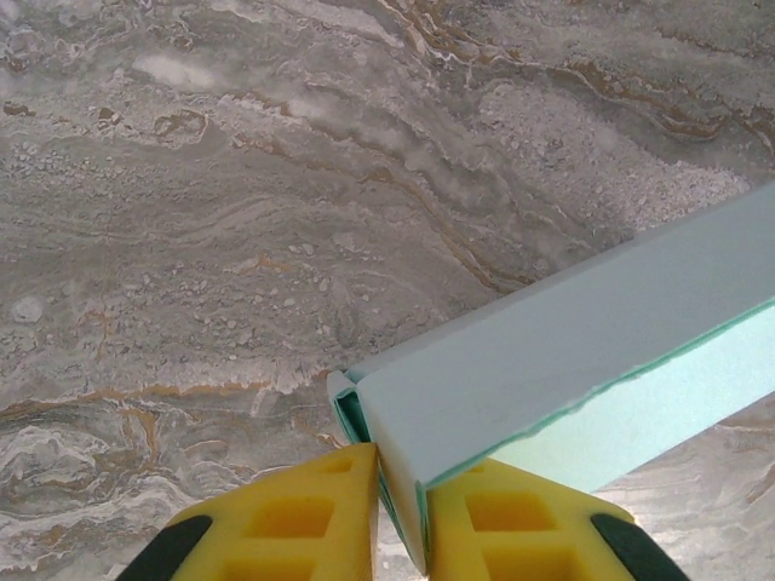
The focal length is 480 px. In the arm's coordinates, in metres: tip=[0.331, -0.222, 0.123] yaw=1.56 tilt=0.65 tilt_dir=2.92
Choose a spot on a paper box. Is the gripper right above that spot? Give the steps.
Paper box: pixel (569, 351)
Spot straight below the gripper: (400, 469)
Gap right in the image ≈ 0.027 m
Gap up in the image ≈ 0.022 m
Image right, in the arm's axes = (cos(yaw), sin(yaw)) = (cos(1.56), sin(1.56)) = (0.011, 1.000)
Image up, in the arm's axes = (-sin(yaw), cos(yaw)) = (-1.000, 0.011)
Move = gap right * image right + gap up * image up = 0.027 * (0.011, 1.000) + 0.022 * (-1.000, 0.011) = (-0.022, 0.027) m
Goal = tip + move = (0.331, -0.222) + (-0.022, 0.027) = (0.309, -0.195) m
Distance to move = sqrt((-0.022)^2 + 0.027^2) = 0.035 m
Lined up (within 0.02 m)? 0.035 >= 0.02, so no
